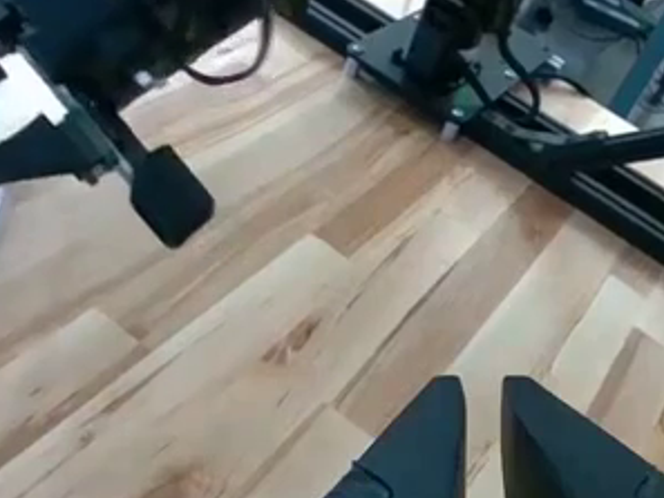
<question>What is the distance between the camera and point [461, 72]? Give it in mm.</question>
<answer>Point [461, 72] sits about 632 mm away.</answer>
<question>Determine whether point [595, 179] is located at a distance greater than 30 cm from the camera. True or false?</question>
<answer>True.</answer>
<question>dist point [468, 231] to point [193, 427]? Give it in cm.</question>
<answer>Just about 26 cm.</answer>
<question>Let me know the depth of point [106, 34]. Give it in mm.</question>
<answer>Estimated at 293 mm.</answer>
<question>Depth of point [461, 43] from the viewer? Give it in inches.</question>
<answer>Close to 24 in.</answer>
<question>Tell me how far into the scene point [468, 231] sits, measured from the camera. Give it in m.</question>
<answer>Roughly 0.55 m.</answer>
